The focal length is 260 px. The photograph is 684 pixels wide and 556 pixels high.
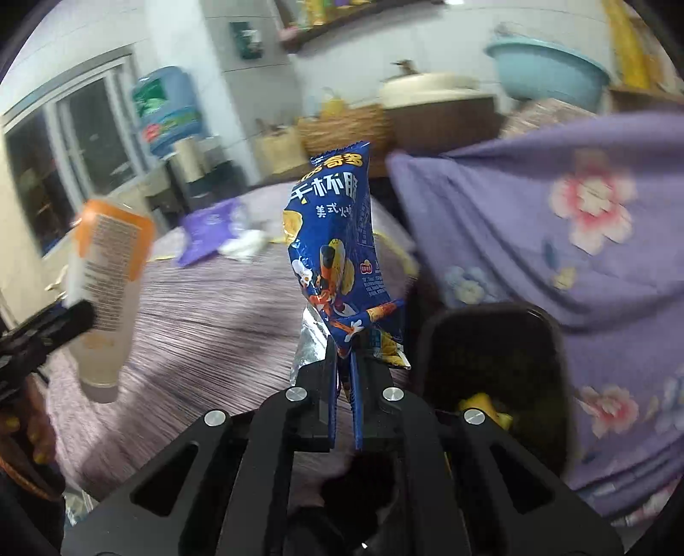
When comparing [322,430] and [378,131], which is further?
[378,131]

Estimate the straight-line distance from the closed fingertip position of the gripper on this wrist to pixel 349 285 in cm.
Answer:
3.2

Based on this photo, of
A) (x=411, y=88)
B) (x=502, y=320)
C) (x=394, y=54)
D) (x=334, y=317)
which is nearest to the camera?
(x=334, y=317)

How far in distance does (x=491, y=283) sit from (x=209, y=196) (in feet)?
3.16

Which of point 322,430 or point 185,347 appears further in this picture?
point 185,347

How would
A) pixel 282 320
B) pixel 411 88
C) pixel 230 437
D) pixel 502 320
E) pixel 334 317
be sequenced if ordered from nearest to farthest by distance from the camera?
pixel 230 437
pixel 334 317
pixel 282 320
pixel 502 320
pixel 411 88

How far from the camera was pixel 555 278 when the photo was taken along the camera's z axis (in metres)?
0.32

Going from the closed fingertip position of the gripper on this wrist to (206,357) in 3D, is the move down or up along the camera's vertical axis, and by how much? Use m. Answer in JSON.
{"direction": "down", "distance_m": 0.038}

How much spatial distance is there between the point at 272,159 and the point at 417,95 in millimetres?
662

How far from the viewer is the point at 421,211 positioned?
22.15 inches

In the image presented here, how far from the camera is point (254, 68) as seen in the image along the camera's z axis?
78.2 cm

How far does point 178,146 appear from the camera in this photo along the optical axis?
718 mm

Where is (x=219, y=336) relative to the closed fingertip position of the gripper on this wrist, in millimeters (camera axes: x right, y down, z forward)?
(-120, 21, 101)

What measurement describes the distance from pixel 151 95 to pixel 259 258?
976mm

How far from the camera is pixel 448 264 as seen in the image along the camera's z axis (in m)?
0.58

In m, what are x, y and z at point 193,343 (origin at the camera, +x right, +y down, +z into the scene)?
(-0.152, 0.068, 0.232)

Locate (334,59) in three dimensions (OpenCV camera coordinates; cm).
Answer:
(-3.7, -91.4, 83.1)

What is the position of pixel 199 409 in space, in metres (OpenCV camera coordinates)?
(-0.111, 0.103, 0.163)

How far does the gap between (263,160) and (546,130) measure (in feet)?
3.10

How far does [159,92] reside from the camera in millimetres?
645

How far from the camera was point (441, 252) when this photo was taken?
0.58 meters

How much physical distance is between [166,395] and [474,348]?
44.6 cm

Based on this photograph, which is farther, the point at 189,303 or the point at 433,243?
the point at 433,243

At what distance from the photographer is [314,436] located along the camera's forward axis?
2.50 inches

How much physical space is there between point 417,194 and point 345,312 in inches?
19.75

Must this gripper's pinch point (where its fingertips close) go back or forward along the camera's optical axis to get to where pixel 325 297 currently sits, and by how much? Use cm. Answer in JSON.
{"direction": "back", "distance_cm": 2.3}

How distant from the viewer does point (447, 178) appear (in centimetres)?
48.1
